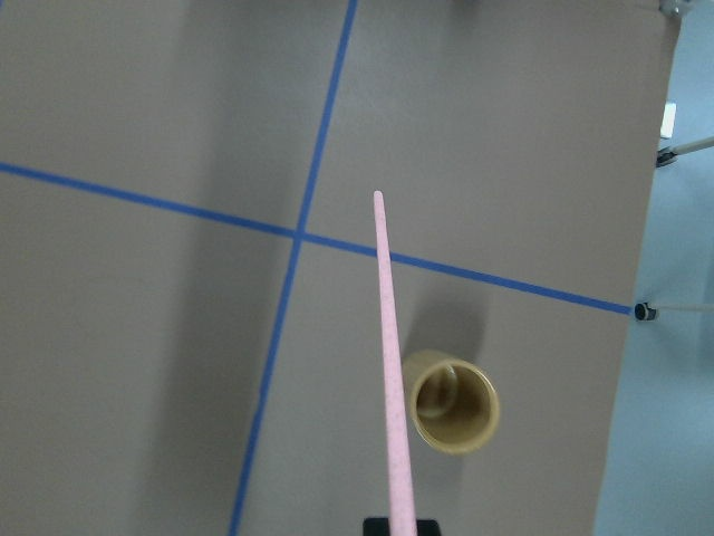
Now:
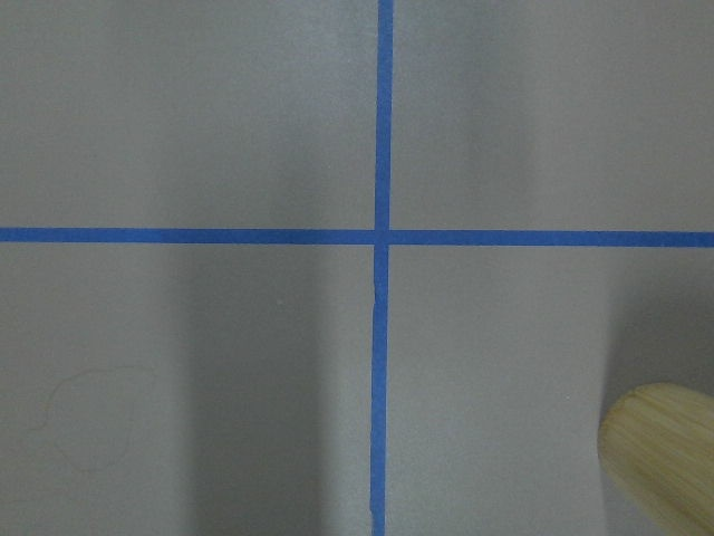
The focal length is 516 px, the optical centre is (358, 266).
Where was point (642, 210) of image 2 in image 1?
[443, 251]
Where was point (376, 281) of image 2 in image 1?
[290, 259]
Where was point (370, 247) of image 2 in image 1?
[291, 239]
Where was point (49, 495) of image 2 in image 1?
[62, 346]
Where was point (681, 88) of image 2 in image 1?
[477, 191]
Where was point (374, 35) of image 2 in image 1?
[319, 123]
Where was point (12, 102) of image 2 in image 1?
[99, 108]
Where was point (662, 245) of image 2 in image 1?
[450, 272]
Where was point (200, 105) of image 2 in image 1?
[212, 137]
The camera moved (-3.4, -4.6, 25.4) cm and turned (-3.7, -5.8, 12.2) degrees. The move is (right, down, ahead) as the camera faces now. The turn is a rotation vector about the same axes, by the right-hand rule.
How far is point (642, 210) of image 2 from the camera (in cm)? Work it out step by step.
In image 1: (443, 251)
Lens distortion: small
With the camera's turn undone = (443, 251) rotated by (3.7, 5.8, -12.2) degrees = (489, 193)
Parallax in x = 489 - 642 = -153 px
Pixels from centre = 489 - 358 = 131 px
Depth = (focal length * move right - pixels from centre * move ahead) / parallax = (516 * (-3.4) - 131 * 25.4) / (-153) = (-1754.4 - 3327.4) / (-153) = -5081.8 / (-153) = 33.2 cm
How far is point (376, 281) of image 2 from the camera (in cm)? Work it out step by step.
In image 1: (290, 259)
Lens distortion: small
With the camera's turn undone = (290, 259) rotated by (3.7, 5.8, -12.2) degrees = (339, 235)
Parallax in y = 235 - 281 = -46 px
Pixels from centre = 235 - 266 = -31 px
Depth = (focal length * move down - pixels from centre * move ahead) / parallax = (516 * (-4.6) - (-31) * 25.4) / (-46) = (-2373.6 - (-787.4)) / (-46) = -1586.2 / (-46) = 34.5 cm
